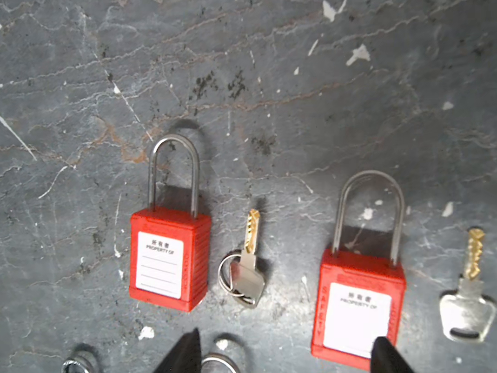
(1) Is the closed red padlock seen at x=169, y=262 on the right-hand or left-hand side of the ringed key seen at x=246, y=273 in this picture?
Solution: Left
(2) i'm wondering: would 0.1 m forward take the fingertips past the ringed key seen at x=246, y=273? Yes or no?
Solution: Yes
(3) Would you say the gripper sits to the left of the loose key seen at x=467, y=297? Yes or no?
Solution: Yes
